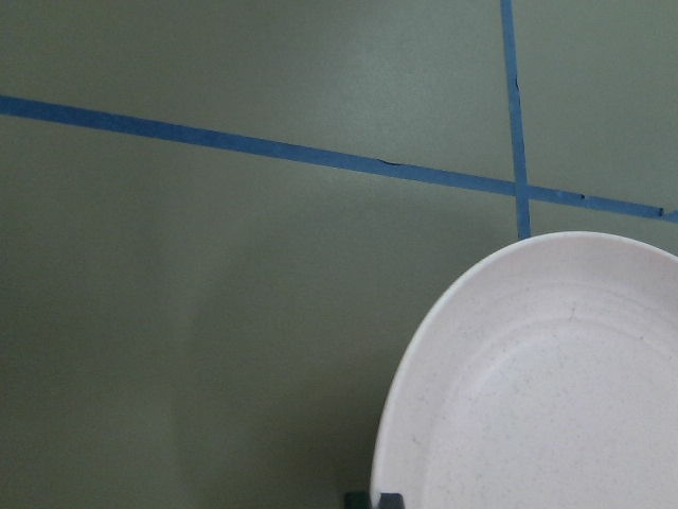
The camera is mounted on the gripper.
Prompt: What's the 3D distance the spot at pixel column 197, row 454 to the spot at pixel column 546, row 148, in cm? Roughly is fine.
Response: About 29 centimetres.

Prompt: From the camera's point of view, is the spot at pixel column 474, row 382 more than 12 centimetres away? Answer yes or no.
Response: Yes

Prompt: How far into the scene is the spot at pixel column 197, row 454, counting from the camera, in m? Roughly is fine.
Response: The spot at pixel column 197, row 454 sits about 0.24 metres away.

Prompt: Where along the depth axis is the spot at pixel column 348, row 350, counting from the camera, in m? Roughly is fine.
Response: About 0.27 metres from the camera.

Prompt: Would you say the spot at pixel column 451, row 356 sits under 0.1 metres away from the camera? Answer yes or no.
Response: No

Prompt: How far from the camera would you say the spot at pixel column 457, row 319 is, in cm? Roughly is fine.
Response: Around 19 centimetres.

